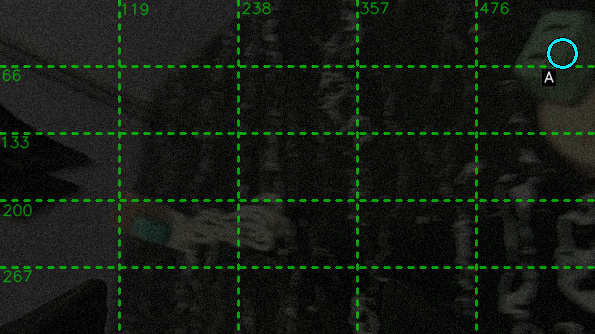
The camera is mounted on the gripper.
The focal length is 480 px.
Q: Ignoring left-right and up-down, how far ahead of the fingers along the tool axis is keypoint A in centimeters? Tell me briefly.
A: Around 17 cm to go.
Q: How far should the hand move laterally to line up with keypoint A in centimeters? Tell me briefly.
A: Probably 18 cm to the right.
